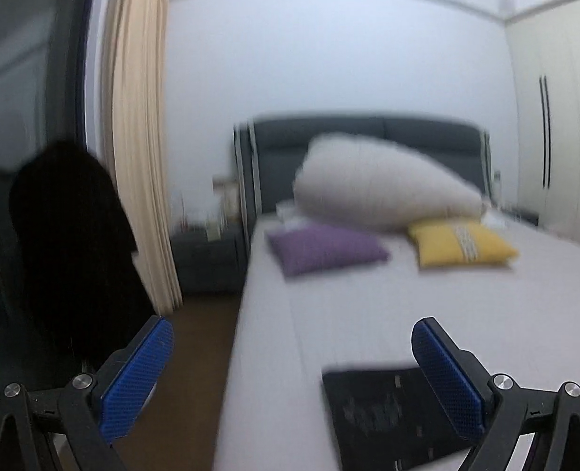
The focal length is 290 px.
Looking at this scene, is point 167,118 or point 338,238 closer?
point 338,238

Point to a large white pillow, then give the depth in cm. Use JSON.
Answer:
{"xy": [381, 188], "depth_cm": 146.7}

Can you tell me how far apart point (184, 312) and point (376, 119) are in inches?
82.41

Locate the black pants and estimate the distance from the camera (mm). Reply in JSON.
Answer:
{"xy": [388, 419], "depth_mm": 423}

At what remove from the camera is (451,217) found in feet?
4.432

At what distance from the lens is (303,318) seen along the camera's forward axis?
79.8 cm

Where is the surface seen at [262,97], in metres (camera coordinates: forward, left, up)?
(2.197, 0.228, 1.130)

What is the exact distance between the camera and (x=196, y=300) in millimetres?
2179

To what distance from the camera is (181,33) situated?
6.500ft

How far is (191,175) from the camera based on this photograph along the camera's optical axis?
2338 millimetres

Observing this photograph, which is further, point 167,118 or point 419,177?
point 167,118

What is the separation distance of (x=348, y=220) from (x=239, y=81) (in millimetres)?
1509

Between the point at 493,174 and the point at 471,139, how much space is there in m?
0.517

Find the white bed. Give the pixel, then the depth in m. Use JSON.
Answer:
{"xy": [465, 309], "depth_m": 0.757}

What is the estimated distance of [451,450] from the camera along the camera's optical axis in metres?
0.323

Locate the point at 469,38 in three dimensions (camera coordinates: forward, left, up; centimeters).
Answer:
(208.2, -185.8, 207.3)

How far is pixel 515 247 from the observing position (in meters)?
1.209

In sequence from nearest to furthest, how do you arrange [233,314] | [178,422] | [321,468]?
[321,468] < [178,422] < [233,314]

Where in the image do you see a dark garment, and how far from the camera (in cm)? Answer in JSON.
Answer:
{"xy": [70, 252], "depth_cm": 78.8}

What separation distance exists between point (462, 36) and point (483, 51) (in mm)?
302

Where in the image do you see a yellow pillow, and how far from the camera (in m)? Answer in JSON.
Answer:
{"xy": [460, 243], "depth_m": 1.040}

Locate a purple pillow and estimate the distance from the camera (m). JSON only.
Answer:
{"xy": [325, 250], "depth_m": 1.130}

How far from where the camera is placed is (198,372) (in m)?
1.379
